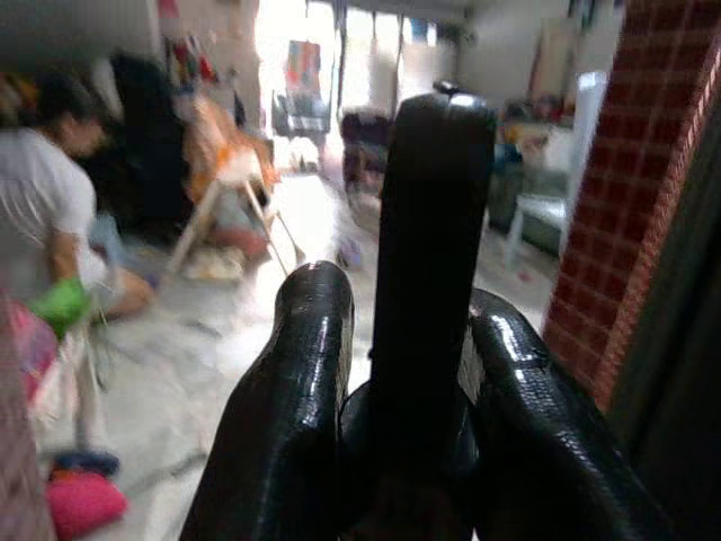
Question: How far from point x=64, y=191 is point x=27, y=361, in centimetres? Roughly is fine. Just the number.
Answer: 87

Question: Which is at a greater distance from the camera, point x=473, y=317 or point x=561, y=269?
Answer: point x=561, y=269

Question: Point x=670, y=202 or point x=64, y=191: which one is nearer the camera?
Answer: point x=670, y=202

